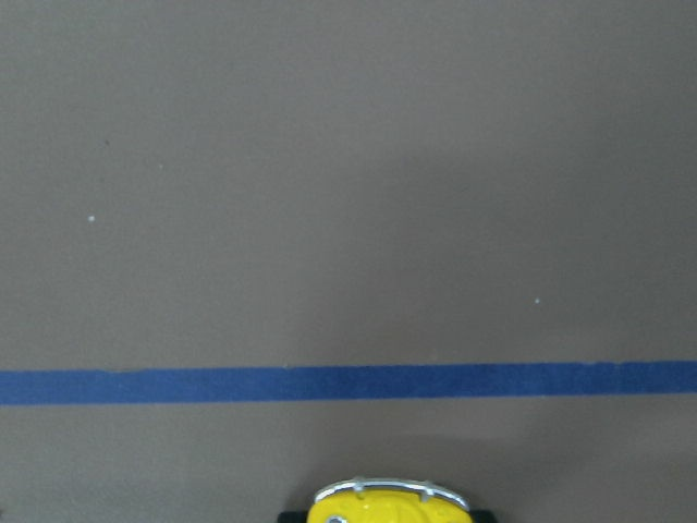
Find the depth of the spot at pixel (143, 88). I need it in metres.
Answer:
Depth: 0.141 m.
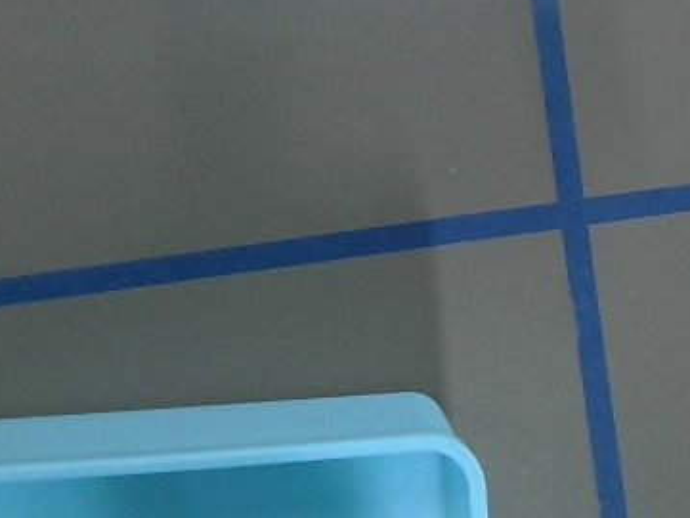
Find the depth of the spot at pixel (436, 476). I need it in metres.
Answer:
Depth: 0.329 m.
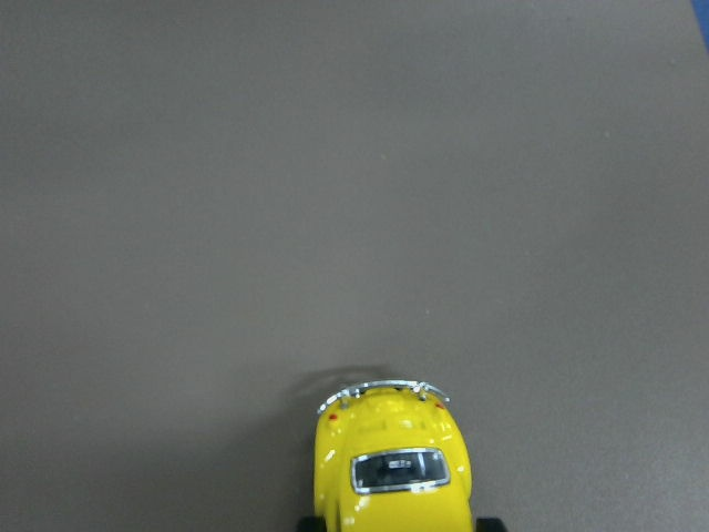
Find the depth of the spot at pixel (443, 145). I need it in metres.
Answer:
Depth: 0.194 m.
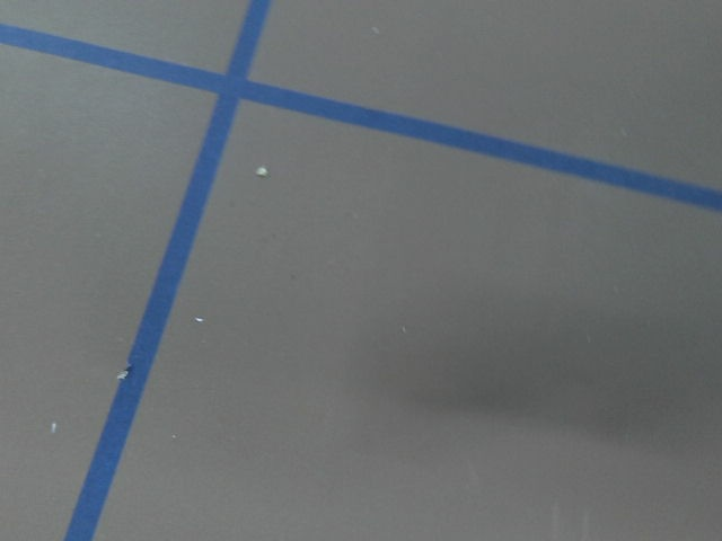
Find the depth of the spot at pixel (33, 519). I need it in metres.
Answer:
Depth: 0.198 m.
